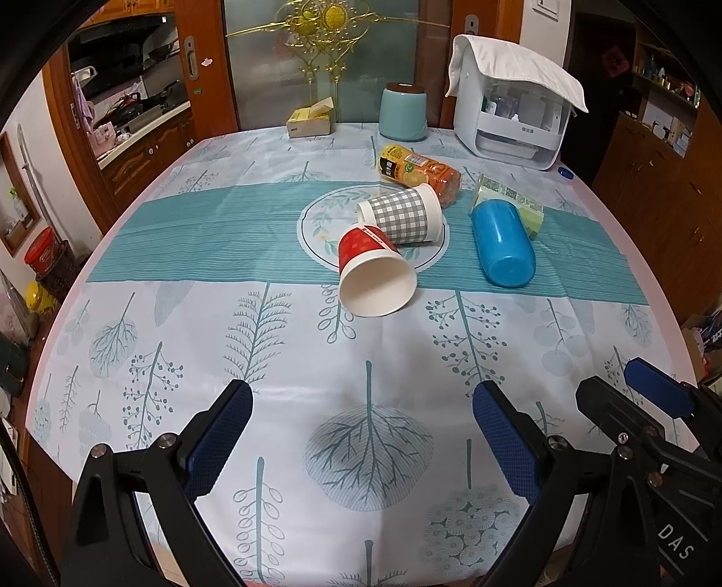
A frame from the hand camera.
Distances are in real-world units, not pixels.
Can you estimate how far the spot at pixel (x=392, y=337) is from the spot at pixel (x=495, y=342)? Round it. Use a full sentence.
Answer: Taking depth into account, the spot at pixel (x=495, y=342) and the spot at pixel (x=392, y=337) are 11 cm apart.
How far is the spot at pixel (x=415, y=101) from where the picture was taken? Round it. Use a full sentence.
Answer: Seen from the camera, the spot at pixel (x=415, y=101) lies at a depth of 48 cm.
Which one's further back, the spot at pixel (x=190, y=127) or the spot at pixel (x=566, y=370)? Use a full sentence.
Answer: Depth comparison of the spot at pixel (x=190, y=127) and the spot at pixel (x=566, y=370): the farther is the spot at pixel (x=190, y=127).
